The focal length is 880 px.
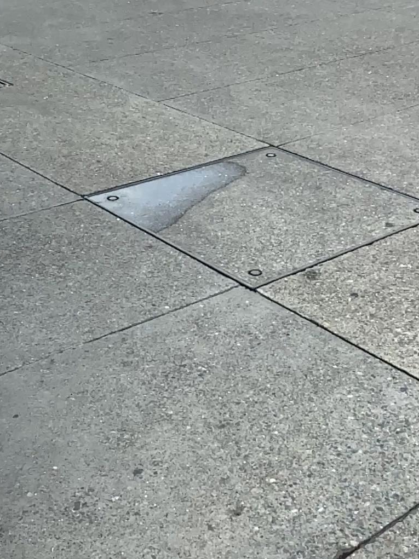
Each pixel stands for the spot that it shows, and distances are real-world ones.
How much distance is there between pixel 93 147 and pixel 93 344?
1.99 m

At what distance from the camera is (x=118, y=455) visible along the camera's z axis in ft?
7.85

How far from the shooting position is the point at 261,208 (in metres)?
3.97

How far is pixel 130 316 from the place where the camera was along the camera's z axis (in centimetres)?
309

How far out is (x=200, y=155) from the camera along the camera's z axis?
15.0 ft

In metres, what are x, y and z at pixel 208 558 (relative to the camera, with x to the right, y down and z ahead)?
(0.00, 0.65, 2.04)

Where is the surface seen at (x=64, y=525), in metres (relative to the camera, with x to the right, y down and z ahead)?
(-0.35, 0.60, 2.14)

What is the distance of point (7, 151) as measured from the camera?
4.63 m

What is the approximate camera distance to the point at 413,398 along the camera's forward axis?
2.63 metres

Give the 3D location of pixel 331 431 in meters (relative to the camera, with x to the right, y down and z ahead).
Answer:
(0.35, 0.43, 2.48)

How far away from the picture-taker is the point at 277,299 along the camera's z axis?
3196mm

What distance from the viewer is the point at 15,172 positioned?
4.37 metres

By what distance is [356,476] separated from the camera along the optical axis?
2.31 metres
